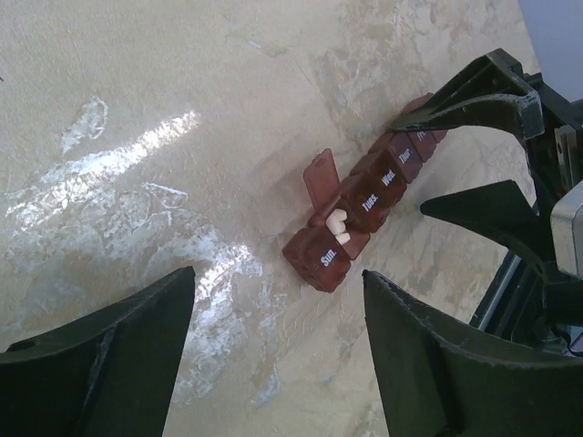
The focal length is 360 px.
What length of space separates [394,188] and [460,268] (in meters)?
0.142

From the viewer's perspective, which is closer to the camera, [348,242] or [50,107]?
[50,107]

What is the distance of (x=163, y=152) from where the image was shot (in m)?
0.197

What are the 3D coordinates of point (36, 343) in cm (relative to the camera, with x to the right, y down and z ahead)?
(-5.6, 2.6, 7.5)

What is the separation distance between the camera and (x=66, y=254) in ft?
0.552

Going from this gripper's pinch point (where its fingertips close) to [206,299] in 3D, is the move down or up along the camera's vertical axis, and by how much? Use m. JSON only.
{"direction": "down", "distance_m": 0.021}

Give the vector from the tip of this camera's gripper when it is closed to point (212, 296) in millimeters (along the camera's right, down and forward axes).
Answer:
(-42, 20, 60)

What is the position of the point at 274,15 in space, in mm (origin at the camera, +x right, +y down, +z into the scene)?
(-16, -142, 244)

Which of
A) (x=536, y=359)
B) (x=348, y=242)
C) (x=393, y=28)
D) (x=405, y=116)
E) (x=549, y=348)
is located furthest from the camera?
(x=549, y=348)

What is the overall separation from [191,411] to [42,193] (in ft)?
0.454

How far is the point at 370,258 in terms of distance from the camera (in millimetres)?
284

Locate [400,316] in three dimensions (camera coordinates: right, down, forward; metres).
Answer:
(0.029, 0.027, 0.099)

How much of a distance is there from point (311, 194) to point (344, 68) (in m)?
0.123

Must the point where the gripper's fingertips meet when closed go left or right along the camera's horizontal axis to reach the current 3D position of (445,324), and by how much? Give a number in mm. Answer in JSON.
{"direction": "right", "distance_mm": 46}

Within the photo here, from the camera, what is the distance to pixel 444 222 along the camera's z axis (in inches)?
13.55

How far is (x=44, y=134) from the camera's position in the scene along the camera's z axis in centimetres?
16.6

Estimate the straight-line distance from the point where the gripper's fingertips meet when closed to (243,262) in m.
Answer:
0.077

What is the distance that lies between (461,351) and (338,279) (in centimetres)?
16.6

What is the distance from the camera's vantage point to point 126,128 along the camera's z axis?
18.7 centimetres

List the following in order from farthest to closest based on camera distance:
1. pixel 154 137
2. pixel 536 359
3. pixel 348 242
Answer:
pixel 348 242, pixel 154 137, pixel 536 359

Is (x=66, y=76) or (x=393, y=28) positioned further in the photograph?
(x=393, y=28)

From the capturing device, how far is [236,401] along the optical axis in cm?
21.3

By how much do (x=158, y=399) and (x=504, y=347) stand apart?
98 mm

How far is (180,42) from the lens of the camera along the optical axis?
0.674 feet

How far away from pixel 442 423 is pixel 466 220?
0.231m

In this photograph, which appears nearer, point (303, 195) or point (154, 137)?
point (154, 137)

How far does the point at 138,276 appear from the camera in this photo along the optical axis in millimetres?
186
